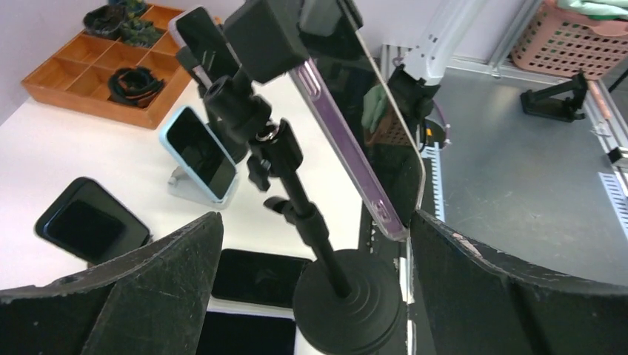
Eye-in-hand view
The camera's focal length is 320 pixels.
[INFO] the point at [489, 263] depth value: 8.5 centimeters
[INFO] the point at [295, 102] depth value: 70.4 centimeters
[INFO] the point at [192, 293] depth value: 11.2 centimeters
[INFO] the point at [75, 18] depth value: 72.7 centimeters
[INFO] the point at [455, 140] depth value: 67.7 centimeters
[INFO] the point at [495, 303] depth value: 7.7 centimeters
